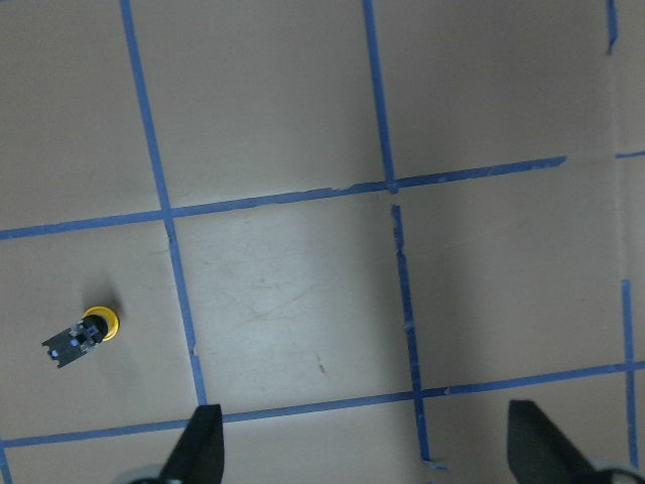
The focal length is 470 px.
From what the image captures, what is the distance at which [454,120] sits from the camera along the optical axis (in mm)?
485

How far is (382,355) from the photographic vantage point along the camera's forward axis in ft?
1.714

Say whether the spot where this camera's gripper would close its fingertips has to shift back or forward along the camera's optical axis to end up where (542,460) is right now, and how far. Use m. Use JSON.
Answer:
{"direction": "back", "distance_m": 0.040}

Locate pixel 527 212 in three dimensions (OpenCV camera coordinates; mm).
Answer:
(216, -34, 500)

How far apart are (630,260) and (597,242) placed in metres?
0.044

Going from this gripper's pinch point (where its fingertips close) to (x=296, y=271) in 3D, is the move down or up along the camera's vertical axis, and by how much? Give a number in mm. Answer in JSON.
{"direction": "up", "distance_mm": 27}

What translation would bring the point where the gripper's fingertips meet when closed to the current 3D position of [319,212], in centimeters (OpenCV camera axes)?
(-1.8, -9.1, 33.8)

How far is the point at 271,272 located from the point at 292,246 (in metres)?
0.037

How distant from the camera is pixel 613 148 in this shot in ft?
1.610

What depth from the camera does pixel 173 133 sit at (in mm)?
485

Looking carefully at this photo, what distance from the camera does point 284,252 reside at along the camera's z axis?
19.85 inches

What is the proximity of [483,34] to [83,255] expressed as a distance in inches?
18.82

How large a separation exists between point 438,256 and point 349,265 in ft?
0.320

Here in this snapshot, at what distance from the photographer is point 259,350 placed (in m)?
0.521

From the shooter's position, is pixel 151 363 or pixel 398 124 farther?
pixel 151 363

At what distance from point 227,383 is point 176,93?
0.318m

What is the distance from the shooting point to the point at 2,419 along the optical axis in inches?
20.90

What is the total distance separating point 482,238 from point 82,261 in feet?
1.418

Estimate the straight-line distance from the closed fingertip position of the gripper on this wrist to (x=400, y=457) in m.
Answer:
0.432

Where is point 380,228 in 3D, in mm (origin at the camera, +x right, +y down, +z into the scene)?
(59, -17, 501)

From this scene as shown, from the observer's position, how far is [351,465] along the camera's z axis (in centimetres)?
54.2

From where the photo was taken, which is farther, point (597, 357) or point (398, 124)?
point (597, 357)

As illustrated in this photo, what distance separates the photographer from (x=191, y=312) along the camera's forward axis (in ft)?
1.685

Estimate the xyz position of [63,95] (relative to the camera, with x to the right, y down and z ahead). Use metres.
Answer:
(-0.268, -0.152, 0.478)

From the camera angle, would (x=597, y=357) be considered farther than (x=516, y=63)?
Yes
